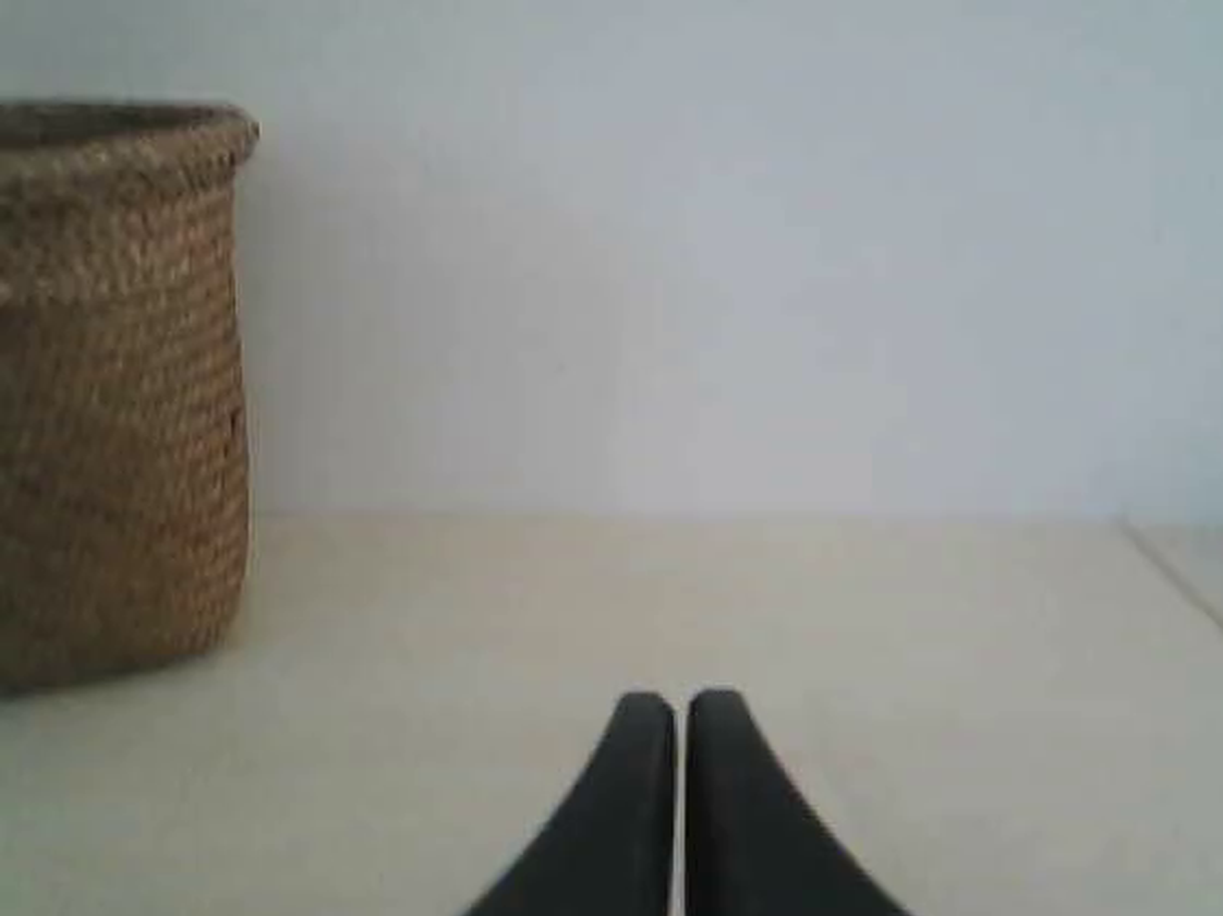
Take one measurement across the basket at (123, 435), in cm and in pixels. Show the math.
True size ≈ 28.9 cm
Opposite edges: (128, 105), (128, 670)
Size in the image = 670 - 105 = 565 px
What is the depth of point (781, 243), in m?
0.62
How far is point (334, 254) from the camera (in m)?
0.61
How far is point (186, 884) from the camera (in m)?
0.41
